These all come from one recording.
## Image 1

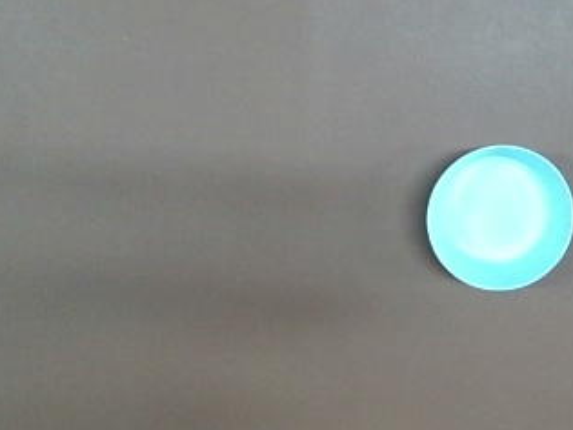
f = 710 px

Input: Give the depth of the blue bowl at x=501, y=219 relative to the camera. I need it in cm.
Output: About 58.6 cm.
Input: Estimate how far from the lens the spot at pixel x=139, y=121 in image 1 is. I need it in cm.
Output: About 63.5 cm.
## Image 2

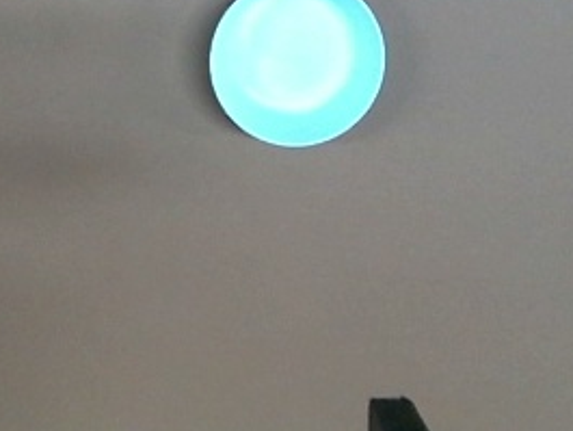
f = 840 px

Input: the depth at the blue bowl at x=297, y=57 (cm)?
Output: About 60.4 cm.
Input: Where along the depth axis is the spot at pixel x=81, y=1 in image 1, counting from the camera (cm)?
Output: About 62.6 cm.
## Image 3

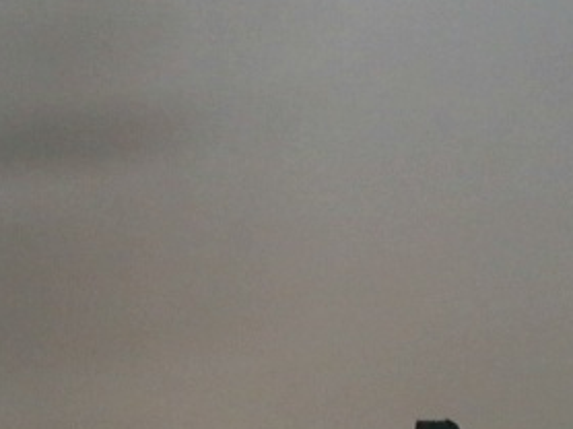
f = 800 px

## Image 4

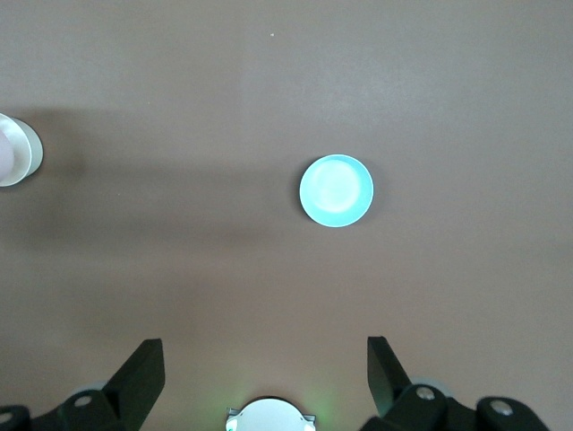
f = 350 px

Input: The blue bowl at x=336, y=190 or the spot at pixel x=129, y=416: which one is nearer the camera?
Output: The spot at pixel x=129, y=416.
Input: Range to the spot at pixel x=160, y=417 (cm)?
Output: About 74.1 cm.
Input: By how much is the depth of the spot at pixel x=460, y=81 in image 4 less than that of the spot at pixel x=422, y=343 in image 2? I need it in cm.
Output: 14.8 cm.
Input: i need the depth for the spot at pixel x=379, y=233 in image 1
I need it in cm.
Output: About 61.4 cm.
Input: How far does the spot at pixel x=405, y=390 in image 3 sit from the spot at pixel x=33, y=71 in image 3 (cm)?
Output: About 35.1 cm.
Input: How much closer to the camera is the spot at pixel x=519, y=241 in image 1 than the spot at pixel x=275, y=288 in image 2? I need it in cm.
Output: 8.9 cm.
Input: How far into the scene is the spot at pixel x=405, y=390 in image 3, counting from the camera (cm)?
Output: About 60.9 cm.
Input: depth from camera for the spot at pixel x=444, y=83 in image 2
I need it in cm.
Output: About 62.8 cm.
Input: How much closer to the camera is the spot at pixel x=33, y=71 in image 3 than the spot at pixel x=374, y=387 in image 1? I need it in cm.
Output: 15.1 cm.
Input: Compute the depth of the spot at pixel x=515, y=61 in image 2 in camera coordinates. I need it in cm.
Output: About 62.7 cm.
